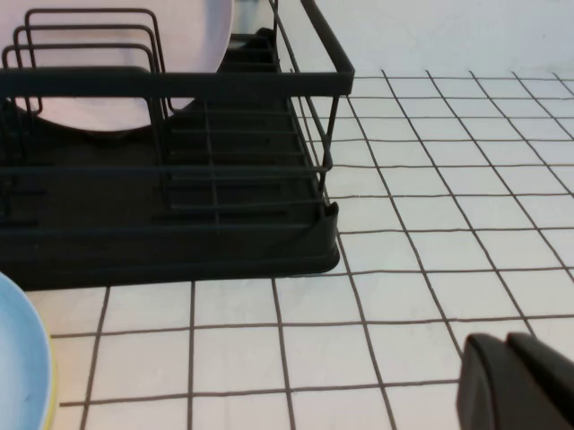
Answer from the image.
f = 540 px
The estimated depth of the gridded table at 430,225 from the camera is 32.8 centimeters.
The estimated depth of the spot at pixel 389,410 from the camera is 23.3 centimeters.
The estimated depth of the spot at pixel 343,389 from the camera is 23.9 centimeters.
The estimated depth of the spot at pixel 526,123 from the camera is 42.8 centimeters.
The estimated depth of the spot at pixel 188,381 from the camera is 23.5 centimeters.
